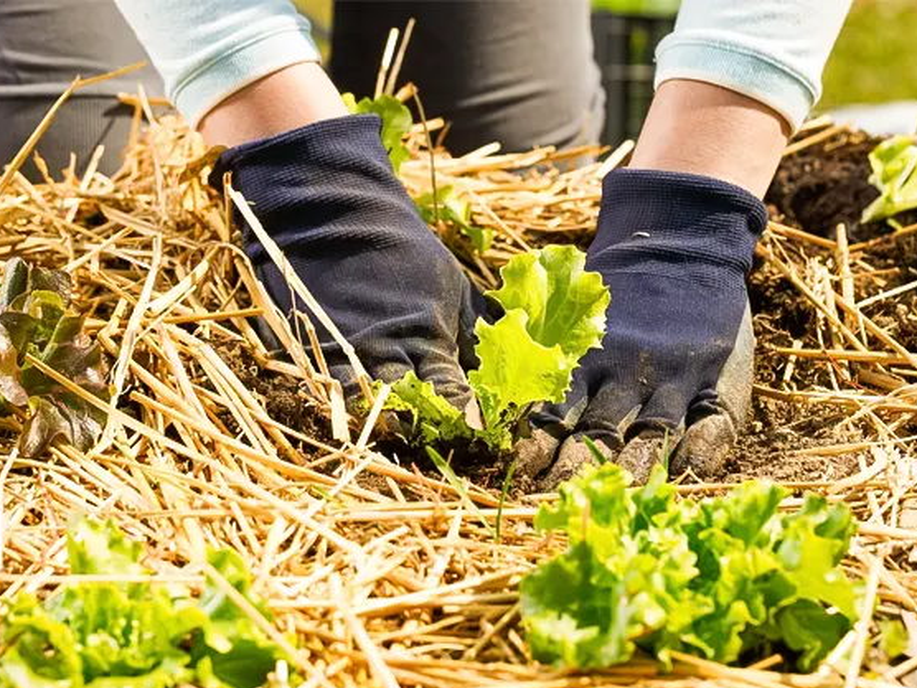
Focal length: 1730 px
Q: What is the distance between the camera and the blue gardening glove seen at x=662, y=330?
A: It's 1016 mm away.
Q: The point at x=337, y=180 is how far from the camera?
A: Roughly 1055 mm.
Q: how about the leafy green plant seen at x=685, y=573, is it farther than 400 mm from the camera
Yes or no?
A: Yes
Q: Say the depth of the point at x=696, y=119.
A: Roughly 1053 mm from the viewpoint.
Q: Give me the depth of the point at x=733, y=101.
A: Looks like 1049 mm.
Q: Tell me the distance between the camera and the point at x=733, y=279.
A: Depth: 1048 mm.
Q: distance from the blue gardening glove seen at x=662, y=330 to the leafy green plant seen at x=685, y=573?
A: They're about 260 mm apart.
